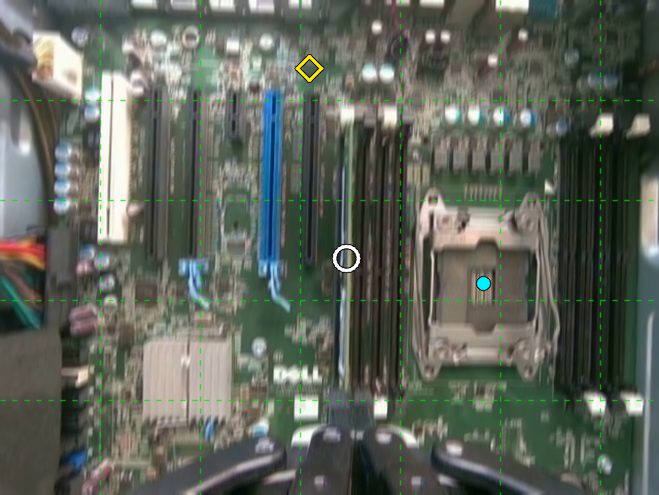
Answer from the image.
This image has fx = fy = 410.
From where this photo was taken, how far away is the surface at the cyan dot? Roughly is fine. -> Roughly 22 cm.
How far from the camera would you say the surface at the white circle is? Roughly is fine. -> It's 21 cm away.
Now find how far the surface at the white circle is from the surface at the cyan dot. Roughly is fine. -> Just about 8 cm.
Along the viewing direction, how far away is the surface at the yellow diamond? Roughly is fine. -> It's about 22 cm away.
